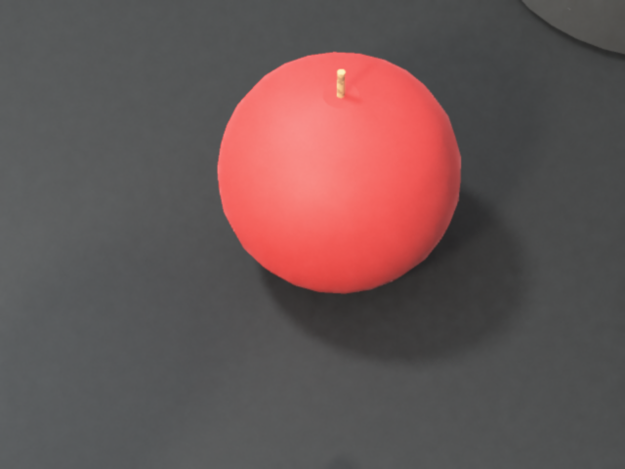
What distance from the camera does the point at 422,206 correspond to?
1.694 feet

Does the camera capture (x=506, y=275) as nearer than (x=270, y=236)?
No

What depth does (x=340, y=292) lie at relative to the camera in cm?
54.0

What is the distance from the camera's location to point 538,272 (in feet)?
1.854

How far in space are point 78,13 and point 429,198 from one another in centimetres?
19.5

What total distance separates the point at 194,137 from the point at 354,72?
99 millimetres

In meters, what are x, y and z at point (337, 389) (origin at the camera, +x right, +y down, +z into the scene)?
(0.008, 0.050, 0.535)

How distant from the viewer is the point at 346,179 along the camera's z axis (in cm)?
50.6

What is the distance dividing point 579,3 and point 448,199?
0.425 ft

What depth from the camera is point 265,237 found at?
521mm

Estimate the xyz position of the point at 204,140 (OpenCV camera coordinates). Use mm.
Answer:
(-39, -34, 603)

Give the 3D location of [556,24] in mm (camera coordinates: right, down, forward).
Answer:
(93, -80, 633)

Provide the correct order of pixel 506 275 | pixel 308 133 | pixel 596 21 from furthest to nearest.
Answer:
pixel 596 21 → pixel 506 275 → pixel 308 133

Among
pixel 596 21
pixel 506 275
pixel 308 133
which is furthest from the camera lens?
pixel 596 21

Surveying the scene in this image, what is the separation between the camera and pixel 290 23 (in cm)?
64.1

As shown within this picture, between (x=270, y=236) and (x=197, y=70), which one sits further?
(x=197, y=70)

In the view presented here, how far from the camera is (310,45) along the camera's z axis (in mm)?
633

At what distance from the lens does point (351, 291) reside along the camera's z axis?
1.770ft

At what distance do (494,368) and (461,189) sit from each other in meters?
0.077

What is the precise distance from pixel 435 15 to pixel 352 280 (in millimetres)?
158

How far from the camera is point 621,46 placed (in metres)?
0.623

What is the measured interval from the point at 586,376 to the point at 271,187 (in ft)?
0.398

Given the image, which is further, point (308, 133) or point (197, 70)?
point (197, 70)
